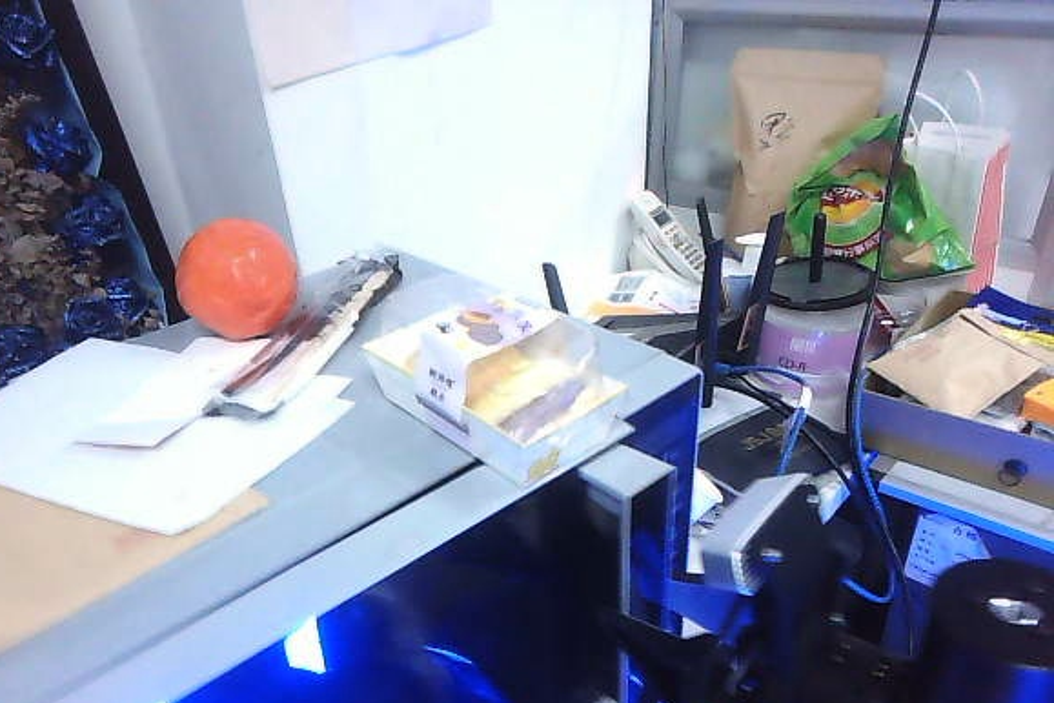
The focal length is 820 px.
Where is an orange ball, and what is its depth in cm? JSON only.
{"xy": [235, 268], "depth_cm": 52.5}
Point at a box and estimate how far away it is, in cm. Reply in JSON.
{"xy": [461, 354], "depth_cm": 41.0}
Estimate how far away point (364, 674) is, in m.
0.38
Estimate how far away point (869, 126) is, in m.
0.99
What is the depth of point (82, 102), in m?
0.70
